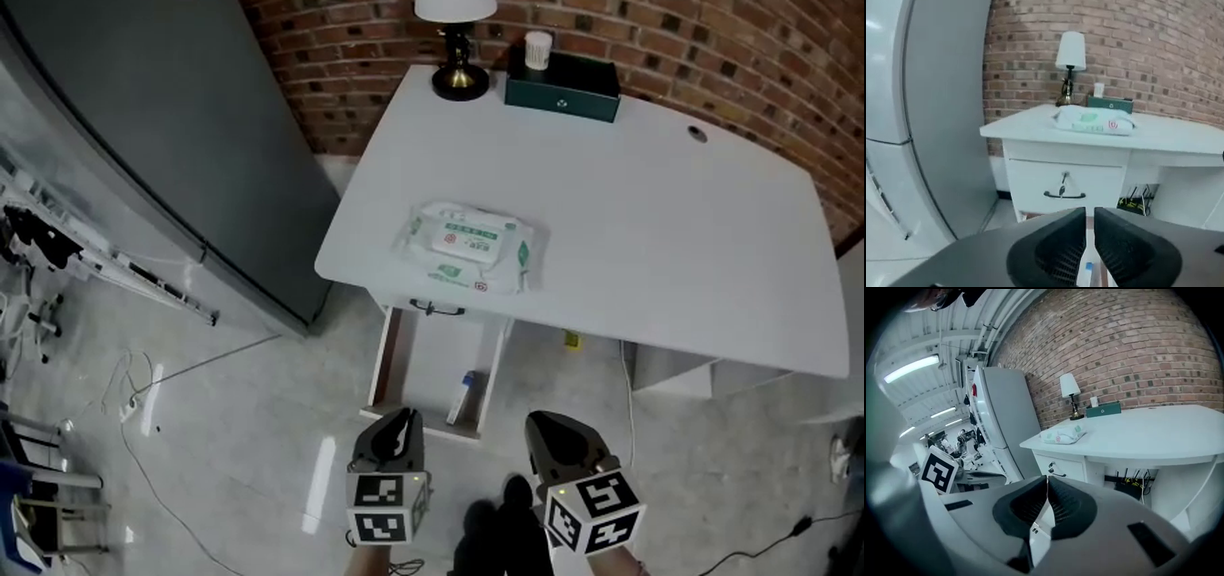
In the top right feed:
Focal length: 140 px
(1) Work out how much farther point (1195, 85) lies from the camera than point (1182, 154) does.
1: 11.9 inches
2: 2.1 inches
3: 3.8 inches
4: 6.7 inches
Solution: 1: 11.9 inches
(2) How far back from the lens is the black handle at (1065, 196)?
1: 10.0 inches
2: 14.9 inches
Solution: 2: 14.9 inches
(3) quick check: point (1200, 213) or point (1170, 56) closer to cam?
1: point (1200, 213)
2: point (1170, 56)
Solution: 1: point (1200, 213)
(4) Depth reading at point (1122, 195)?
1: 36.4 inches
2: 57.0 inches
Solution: 1: 36.4 inches
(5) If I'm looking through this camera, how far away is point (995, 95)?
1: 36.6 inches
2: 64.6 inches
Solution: 1: 36.6 inches
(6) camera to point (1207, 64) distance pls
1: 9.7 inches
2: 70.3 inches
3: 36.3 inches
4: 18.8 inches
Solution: 4: 18.8 inches
